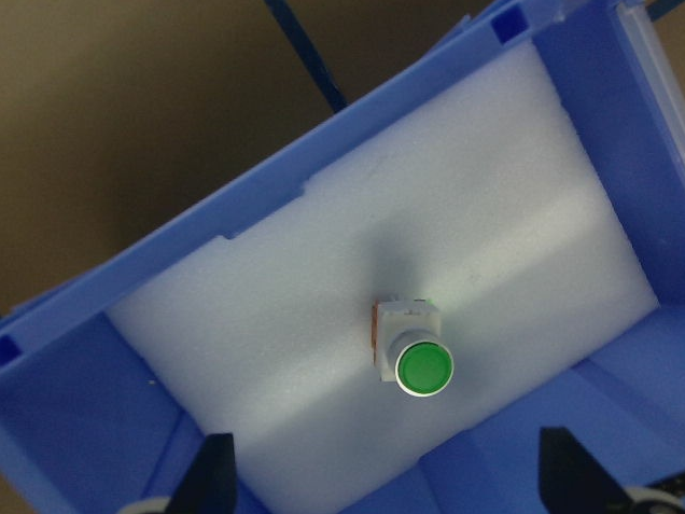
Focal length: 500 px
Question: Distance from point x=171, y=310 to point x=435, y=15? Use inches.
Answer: 8.4in

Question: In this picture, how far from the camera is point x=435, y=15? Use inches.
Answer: 10.4in

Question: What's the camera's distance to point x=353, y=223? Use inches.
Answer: 10.8in

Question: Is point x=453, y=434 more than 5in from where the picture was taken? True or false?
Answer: true

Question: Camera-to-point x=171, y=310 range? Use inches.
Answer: 10.8in

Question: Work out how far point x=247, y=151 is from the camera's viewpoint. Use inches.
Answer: 10.6in

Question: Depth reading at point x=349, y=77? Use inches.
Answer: 10.5in

